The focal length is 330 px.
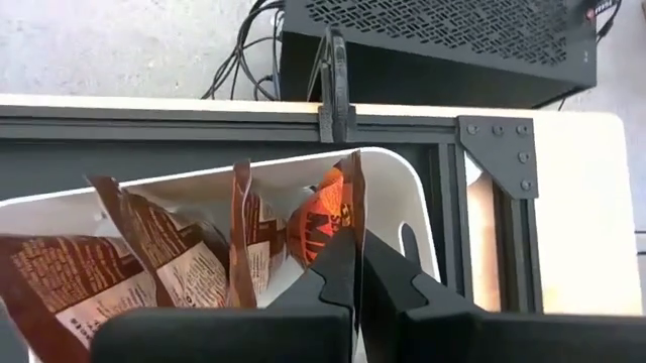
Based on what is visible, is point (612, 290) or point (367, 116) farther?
point (612, 290)

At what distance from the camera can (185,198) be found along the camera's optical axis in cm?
18.4

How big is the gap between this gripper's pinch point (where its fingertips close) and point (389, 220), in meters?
0.081

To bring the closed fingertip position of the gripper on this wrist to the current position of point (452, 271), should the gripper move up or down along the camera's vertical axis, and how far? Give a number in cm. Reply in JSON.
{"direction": "down", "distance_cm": 4.2}

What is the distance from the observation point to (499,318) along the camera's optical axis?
3.5 centimetres

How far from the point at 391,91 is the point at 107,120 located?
57.6cm

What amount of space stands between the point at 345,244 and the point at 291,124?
0.143 meters

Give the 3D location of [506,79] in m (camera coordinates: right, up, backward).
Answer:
(0.342, 0.196, -0.613)

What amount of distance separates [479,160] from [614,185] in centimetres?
14.2

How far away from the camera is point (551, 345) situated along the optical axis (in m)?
0.035

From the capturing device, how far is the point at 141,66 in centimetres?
102.8

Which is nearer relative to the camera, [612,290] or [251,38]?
[612,290]

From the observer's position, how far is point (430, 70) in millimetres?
600

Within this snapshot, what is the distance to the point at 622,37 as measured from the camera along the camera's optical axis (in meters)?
1.398

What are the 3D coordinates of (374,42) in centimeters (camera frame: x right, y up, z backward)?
(8.4, 23.6, -54.9)

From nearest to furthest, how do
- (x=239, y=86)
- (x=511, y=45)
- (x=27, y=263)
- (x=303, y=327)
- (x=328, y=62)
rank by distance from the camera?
(x=303, y=327) → (x=27, y=263) → (x=328, y=62) → (x=511, y=45) → (x=239, y=86)

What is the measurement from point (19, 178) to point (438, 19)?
0.611 meters

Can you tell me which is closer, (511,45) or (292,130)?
(292,130)

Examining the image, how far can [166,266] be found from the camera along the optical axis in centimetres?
14.2

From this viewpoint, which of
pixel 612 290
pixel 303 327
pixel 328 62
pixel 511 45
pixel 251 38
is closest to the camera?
pixel 303 327

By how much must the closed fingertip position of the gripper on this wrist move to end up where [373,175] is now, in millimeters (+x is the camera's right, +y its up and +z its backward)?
(15, 22, -64)

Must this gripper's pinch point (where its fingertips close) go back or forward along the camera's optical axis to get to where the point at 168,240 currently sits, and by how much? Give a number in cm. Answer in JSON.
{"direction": "forward", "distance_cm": 4.3}

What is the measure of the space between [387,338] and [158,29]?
1.239m

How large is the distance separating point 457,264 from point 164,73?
1091 mm

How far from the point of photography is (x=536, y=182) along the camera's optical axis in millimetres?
235

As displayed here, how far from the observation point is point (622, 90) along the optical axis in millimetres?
1369

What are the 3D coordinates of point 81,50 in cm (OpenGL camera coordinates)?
(-75.6, 40.9, -100.3)
